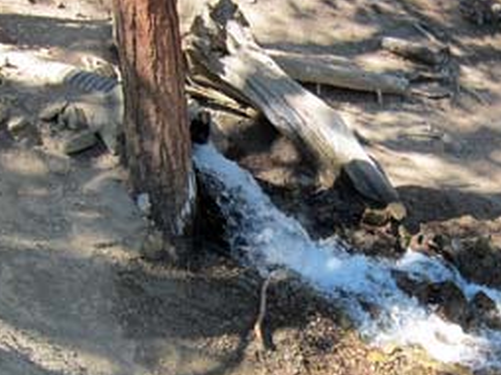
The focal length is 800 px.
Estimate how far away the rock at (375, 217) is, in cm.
1013.3
